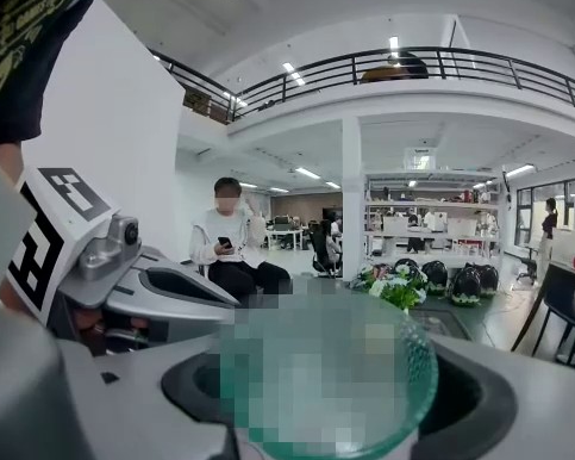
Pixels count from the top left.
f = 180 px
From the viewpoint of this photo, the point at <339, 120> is 233 centimeters away.
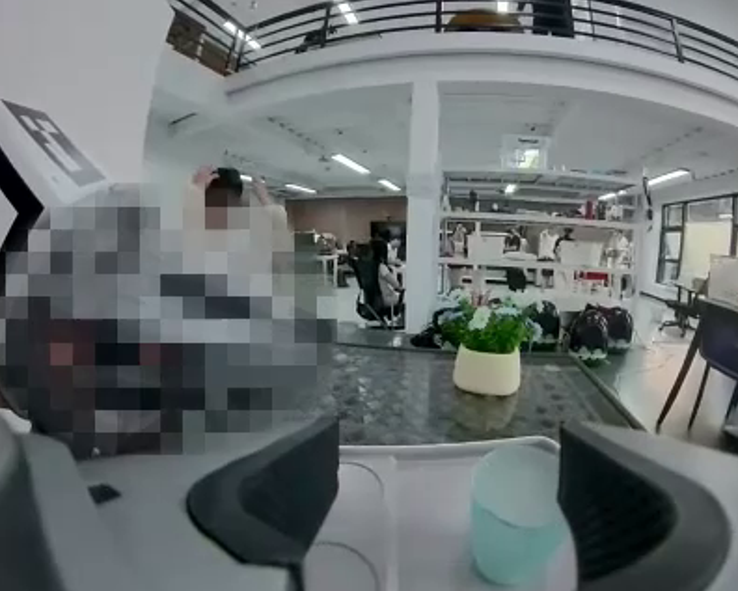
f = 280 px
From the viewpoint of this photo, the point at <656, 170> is 293 centimeters away.
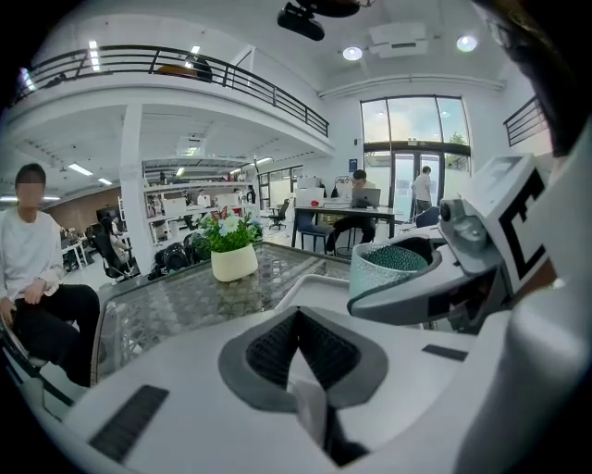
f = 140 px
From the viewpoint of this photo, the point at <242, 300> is 27 centimeters away.
